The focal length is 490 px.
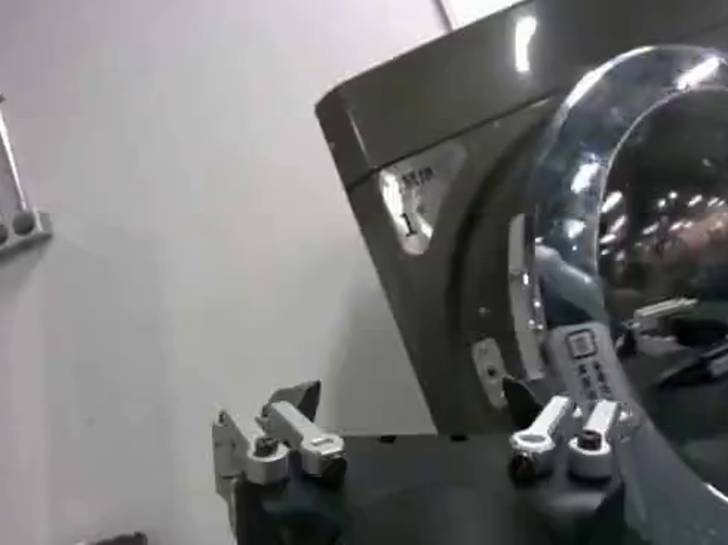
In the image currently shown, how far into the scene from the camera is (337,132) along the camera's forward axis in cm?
68.1

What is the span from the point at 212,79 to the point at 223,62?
6.2cm

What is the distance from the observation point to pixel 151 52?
5.284 ft

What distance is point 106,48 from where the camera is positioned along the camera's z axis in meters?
1.633

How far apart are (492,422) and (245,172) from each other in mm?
1163

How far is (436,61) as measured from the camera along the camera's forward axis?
0.646 metres

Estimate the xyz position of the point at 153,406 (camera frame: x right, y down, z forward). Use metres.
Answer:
(-0.623, 0.399, 1.485)

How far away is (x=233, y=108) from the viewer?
1554 mm

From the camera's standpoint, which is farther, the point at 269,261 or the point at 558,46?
the point at 269,261

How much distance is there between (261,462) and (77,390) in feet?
5.398

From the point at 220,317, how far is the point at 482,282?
1.040 metres

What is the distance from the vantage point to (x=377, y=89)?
656 mm

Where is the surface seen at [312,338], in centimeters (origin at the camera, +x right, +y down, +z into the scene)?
(-14.8, 19.3, 143.9)

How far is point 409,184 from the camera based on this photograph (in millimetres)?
644

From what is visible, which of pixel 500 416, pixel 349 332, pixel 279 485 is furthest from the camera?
pixel 349 332

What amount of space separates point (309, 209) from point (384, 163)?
0.856 meters

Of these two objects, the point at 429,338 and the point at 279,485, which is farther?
the point at 429,338

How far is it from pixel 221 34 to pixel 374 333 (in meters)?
1.064

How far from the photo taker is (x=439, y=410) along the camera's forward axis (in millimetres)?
633

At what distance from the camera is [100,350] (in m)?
1.531

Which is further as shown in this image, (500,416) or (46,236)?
(46,236)

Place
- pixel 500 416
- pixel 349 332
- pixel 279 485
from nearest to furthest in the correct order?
pixel 279 485
pixel 500 416
pixel 349 332

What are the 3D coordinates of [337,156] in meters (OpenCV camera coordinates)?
(-0.036, -0.162, 0.688)
